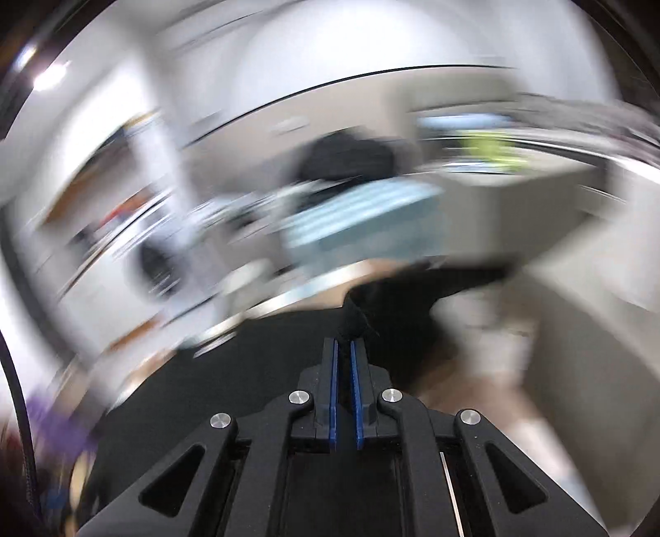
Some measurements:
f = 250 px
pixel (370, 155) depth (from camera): 5 ft
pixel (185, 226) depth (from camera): 6 ft
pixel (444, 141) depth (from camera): 7 ft
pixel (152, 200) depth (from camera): 6 ft
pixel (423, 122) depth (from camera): 7 ft
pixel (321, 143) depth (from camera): 6 ft
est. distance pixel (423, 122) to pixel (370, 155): 4 ft
